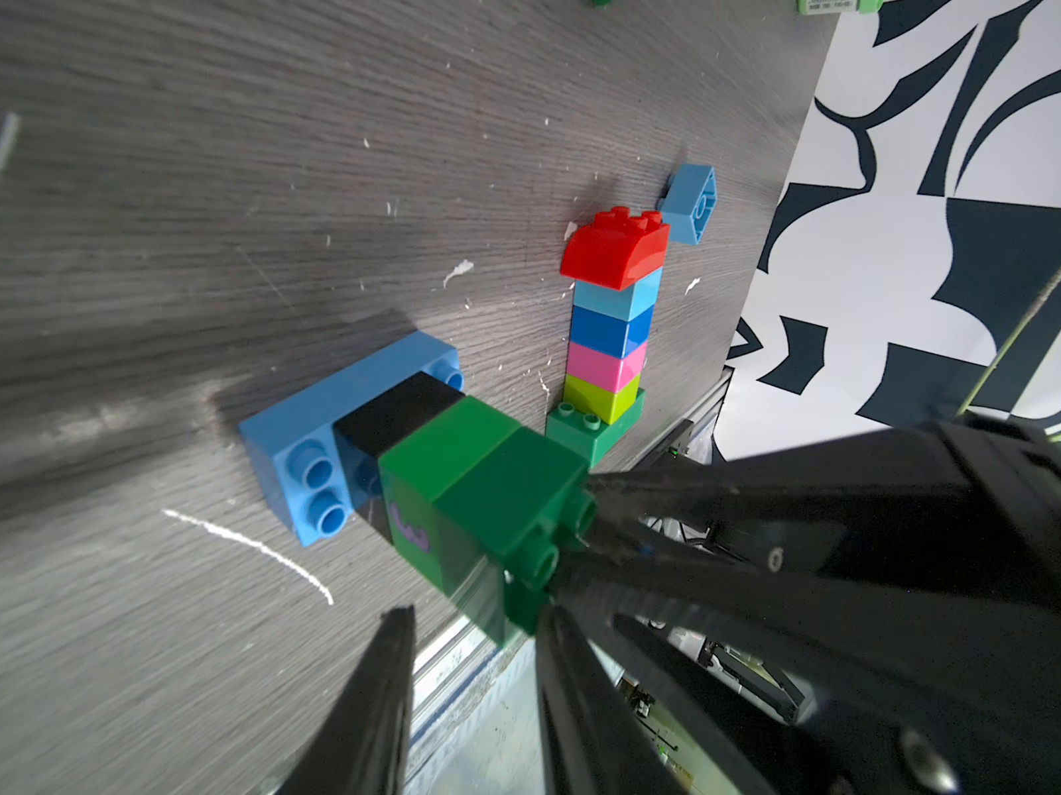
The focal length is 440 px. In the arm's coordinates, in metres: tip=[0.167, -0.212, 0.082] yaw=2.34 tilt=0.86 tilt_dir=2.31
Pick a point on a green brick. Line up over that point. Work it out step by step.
Green brick: pixel (439, 454)
Going straight down, the gripper lands at: (465, 629)
Gap right in the image ≈ 0.013 m, ignoring height (the point only appears left of the landing spot because of the viewpoint)
Gap up in the image ≈ 0.028 m
Image right, in the arm's axes = (cos(yaw), sin(yaw)) = (cos(2.34), sin(2.34)) = (-0.696, 0.718)
Image up, in the arm's axes = (-sin(yaw), cos(yaw)) = (-0.718, -0.696)
Move = gap right × image right + gap up × image up = 0.013 × (-0.696, 0.718) + 0.028 × (-0.718, -0.696) = (-0.029, -0.010) m
Goal = tip + move = (0.167, -0.212) + (-0.029, -0.010) = (0.138, -0.222) m
Length of the move = √((-0.029)² + (-0.010)²) = 0.031 m
Lined up before moving (within 0.02 m)? 0.031 ≥ 0.02, so no
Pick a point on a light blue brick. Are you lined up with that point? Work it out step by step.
Light blue brick: pixel (628, 302)
Going straight down, the gripper lands at: (465, 629)
Gap right in the image ≈ 0.157 m
Gap up in the image ≈ 0.021 m
Image right, in the arm's axes = (cos(yaw), sin(yaw)) = (cos(2.34), sin(2.34)) = (-0.696, 0.718)
Image up, in the arm's axes = (-sin(yaw), cos(yaw)) = (-0.718, -0.696)
Move = gap right × image right + gap up × image up = 0.157 × (-0.696, 0.718) + 0.021 × (-0.718, -0.696) = (-0.124, 0.098) m
Goal = tip + move = (0.167, -0.212) + (-0.124, 0.098) = (0.043, -0.114) m
Length of the move = √((-0.124)² + 0.098²) = 0.158 m
Lined up (within 0.02 m)? 0.158 ≥ 0.02, so no
